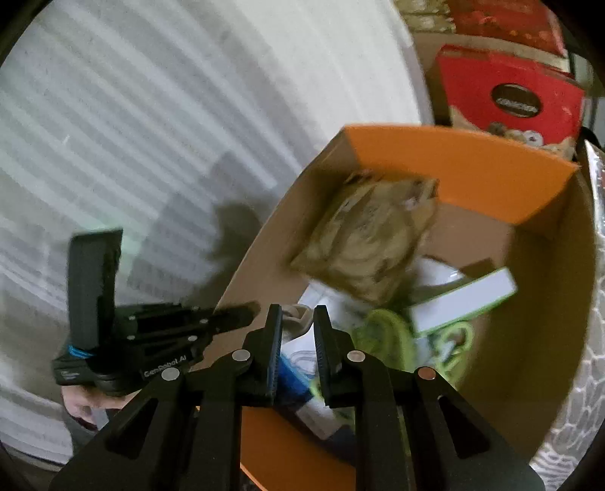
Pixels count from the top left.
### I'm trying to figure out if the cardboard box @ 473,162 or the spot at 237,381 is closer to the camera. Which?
The spot at 237,381 is closer to the camera.

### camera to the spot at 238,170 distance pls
I'd say 35.3cm.

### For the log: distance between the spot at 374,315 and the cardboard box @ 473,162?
They're about 15.4cm apart.

